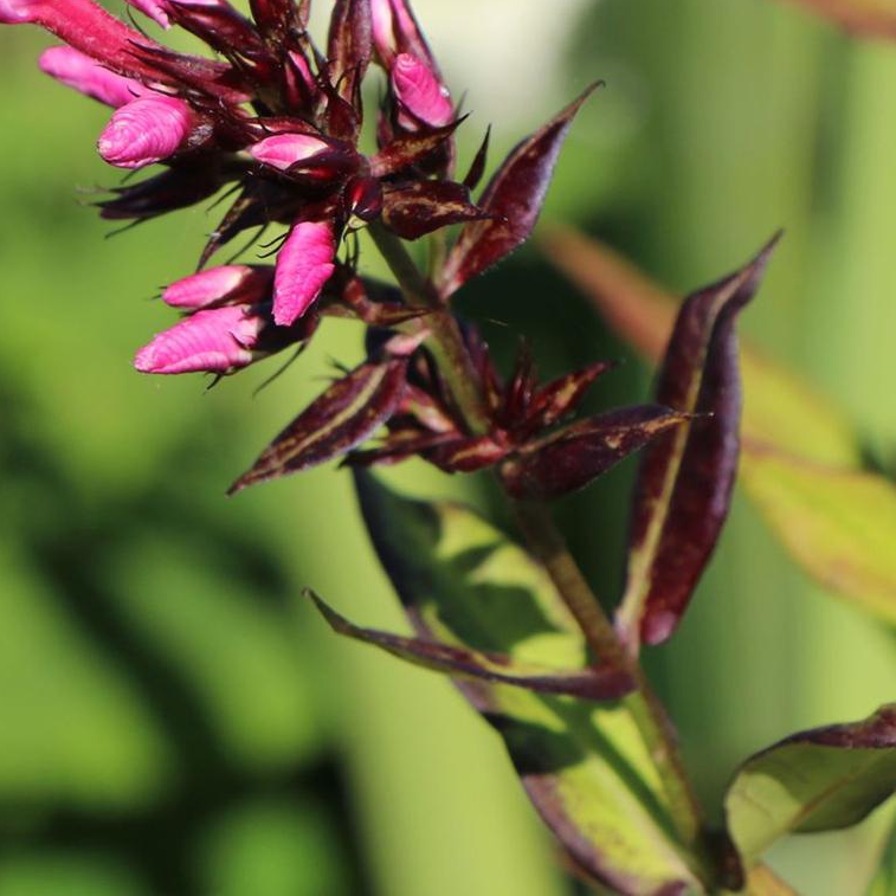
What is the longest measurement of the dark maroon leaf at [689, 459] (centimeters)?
4.6
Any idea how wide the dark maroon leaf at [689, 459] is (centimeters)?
0.9
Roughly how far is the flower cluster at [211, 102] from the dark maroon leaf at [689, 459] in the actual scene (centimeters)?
6.9
